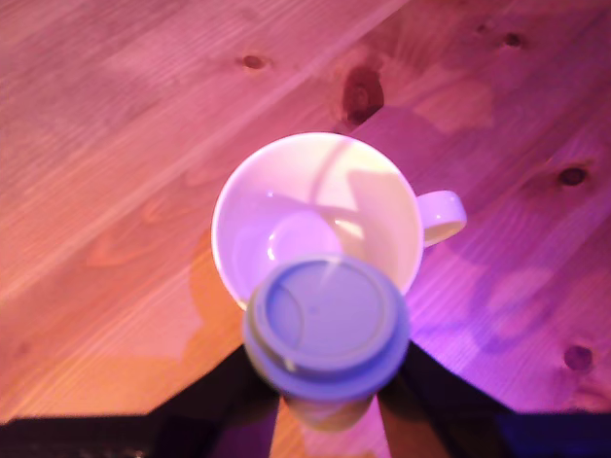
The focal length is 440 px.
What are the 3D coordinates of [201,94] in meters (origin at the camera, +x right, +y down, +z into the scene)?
(-0.063, -0.081, 0.268)

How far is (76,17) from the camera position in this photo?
0.281 meters

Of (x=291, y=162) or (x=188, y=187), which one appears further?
(x=188, y=187)

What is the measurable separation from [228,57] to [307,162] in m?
0.131

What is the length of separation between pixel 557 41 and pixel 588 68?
26 millimetres

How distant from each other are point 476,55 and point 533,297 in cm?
15.4

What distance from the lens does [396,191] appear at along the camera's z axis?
0.569ft

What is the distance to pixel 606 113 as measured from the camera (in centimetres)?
27.4

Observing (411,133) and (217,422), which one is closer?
(217,422)

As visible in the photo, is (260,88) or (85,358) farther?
(260,88)

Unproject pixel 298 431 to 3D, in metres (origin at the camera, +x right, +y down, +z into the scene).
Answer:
(-0.004, 0.098, 0.214)

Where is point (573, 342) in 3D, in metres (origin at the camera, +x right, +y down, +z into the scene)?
(0.140, 0.059, 0.232)

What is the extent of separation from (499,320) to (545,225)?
0.063 metres

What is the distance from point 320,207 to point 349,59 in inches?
4.76

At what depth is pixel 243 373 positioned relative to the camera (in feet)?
0.312

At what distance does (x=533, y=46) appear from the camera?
28.7 centimetres

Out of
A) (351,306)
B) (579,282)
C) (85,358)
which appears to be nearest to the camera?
(351,306)

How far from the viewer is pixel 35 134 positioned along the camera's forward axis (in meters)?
0.256

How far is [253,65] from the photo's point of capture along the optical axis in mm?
275

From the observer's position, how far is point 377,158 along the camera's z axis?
0.172 meters

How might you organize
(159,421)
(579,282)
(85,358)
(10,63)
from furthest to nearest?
1. (10,63)
2. (579,282)
3. (85,358)
4. (159,421)

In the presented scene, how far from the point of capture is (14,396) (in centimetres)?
21.5

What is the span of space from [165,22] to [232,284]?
0.205m
